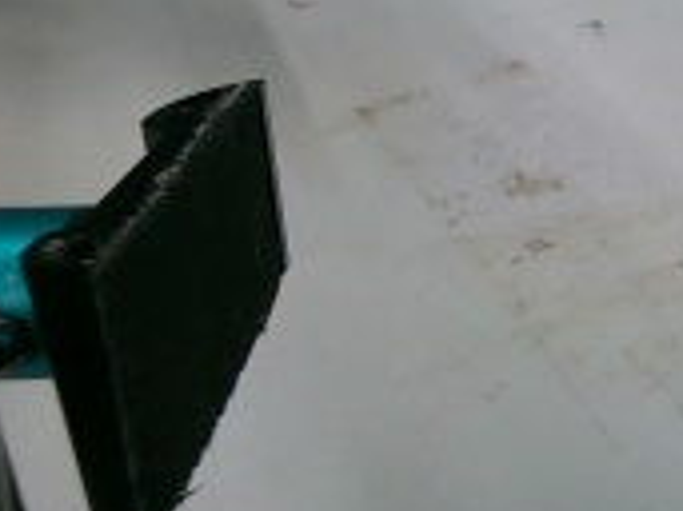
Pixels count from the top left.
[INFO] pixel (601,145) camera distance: 0.312 meters.
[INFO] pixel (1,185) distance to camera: 0.330 meters.
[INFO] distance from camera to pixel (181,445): 0.085 meters.
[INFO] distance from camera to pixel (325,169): 0.317 meters.
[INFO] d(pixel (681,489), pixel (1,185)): 0.247 meters.
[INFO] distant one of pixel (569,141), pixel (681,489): Pixel (569,141).
